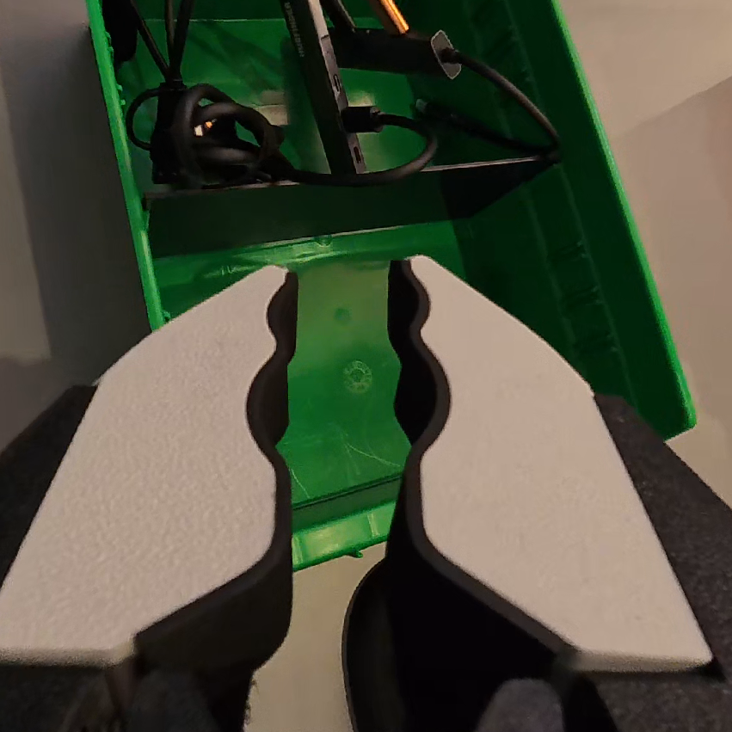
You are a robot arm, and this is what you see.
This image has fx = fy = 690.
Out of the surface at x=679, y=289 and the surface at x=453, y=648, which one is the farther away?
Answer: The surface at x=679, y=289.
Out of the surface at x=516, y=455 and the surface at x=208, y=91, which one is the farther away?
Answer: The surface at x=208, y=91.
Out of the surface at x=59, y=372 and the surface at x=663, y=697, which one is the farther away?
Answer: The surface at x=59, y=372.
depth of the surface at x=670, y=608
Answer: 7.0 centimetres.
If I drew a straight line from the surface at x=663, y=697 to the surface at x=453, y=648, how long would it be?
Answer: 2.0 centimetres.
In three-dimensional space, how far apart are the surface at x=516, y=455 and the surface at x=208, y=91?
Answer: 23.2 centimetres.
what's the real distance the surface at x=670, y=608 to the surface at x=679, y=289
Answer: 42.4 centimetres.
